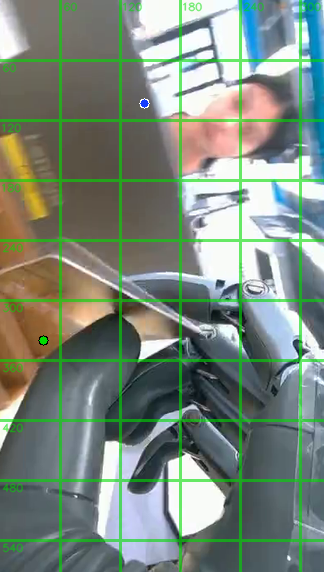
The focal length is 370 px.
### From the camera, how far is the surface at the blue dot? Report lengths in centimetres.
28.8

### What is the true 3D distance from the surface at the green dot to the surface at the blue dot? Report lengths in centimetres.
19.3

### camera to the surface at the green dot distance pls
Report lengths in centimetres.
25.3

